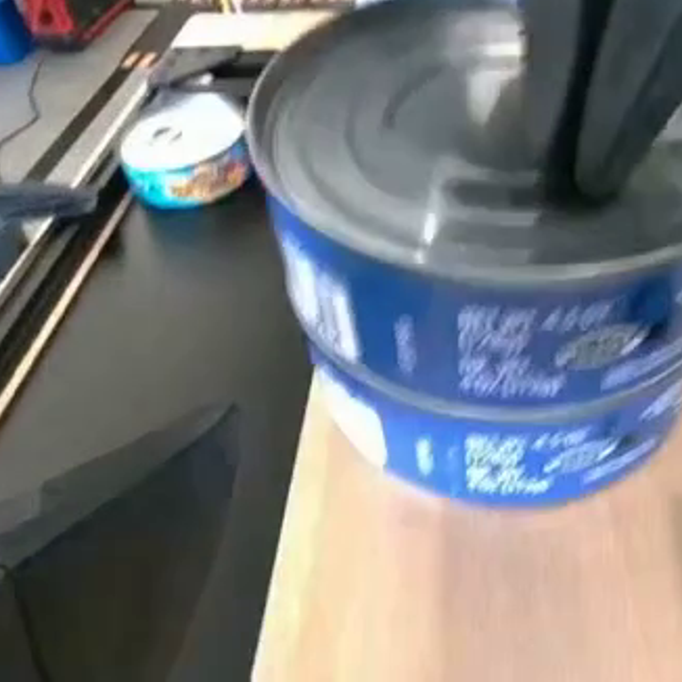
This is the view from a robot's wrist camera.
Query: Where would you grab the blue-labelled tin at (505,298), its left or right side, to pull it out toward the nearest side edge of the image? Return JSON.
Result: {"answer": "right"}
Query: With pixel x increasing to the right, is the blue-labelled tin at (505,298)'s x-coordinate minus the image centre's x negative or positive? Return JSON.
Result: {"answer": "positive"}
